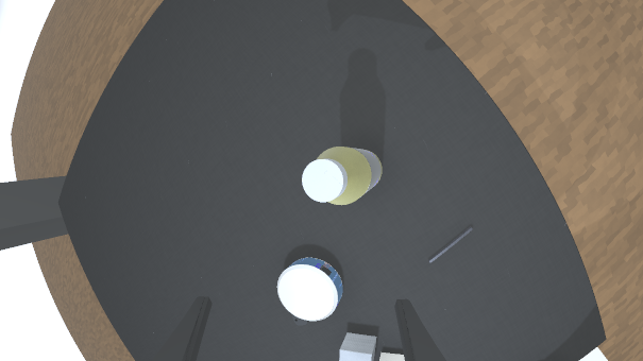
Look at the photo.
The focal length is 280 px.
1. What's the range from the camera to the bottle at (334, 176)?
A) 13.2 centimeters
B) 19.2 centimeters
B
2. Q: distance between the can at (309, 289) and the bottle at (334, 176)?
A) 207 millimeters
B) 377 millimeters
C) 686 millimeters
A
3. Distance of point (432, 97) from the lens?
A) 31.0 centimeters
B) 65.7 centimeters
A
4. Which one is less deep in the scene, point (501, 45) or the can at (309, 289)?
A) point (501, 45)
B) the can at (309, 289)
B
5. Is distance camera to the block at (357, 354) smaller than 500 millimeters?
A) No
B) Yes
B
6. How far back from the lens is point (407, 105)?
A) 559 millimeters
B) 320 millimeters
B
